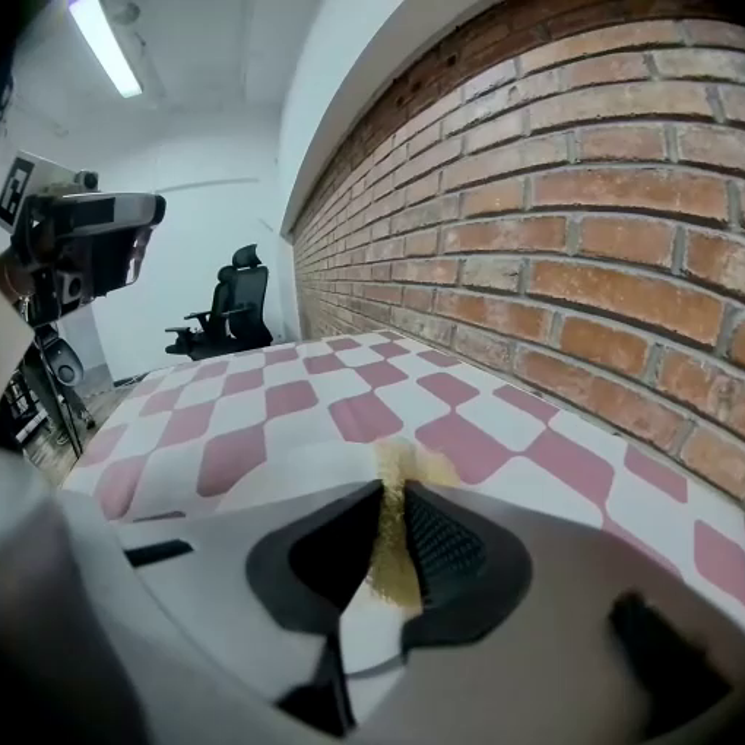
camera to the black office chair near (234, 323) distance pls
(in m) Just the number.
1.516
